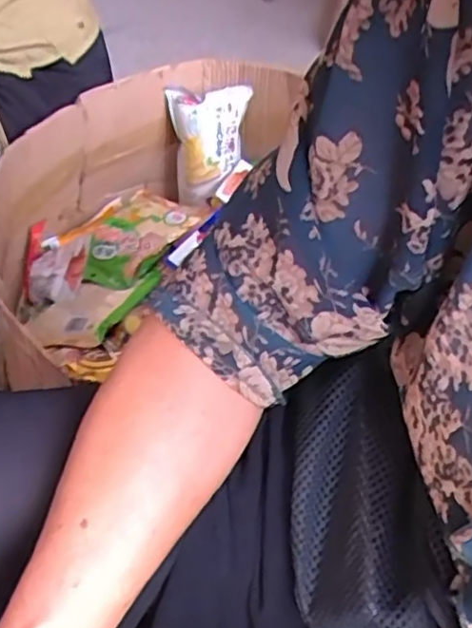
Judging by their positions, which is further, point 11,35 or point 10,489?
point 11,35

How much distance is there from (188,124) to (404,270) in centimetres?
63.8

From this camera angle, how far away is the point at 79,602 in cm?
28.2

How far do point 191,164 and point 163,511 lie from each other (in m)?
0.632

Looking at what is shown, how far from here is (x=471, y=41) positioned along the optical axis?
23.4 cm

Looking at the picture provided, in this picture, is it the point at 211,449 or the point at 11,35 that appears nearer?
the point at 211,449

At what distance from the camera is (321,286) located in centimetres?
29.7

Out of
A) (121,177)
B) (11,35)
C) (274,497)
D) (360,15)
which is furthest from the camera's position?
(121,177)

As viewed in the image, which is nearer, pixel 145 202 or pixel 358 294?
pixel 358 294

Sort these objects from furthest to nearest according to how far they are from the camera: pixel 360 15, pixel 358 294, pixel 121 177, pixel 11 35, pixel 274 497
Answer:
pixel 121 177 > pixel 11 35 > pixel 274 497 > pixel 358 294 > pixel 360 15

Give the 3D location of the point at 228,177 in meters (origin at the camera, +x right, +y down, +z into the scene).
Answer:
(-0.009, -0.178, 0.868)

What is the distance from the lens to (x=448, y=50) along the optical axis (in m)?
0.233

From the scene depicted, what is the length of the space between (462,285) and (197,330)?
0.404 ft

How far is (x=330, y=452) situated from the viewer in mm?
359

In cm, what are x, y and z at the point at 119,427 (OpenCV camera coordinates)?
(-5.5, 5.4, 31.1)

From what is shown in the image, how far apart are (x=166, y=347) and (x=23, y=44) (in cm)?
51.2

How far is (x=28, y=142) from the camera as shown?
2.237 feet

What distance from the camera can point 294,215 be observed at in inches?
11.39

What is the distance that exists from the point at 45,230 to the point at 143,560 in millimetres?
574

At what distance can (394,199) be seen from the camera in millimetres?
278

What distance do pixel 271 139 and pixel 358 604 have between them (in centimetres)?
68.4

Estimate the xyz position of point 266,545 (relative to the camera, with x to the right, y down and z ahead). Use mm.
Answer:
(17, 131, 366)

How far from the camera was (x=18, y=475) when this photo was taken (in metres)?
0.339
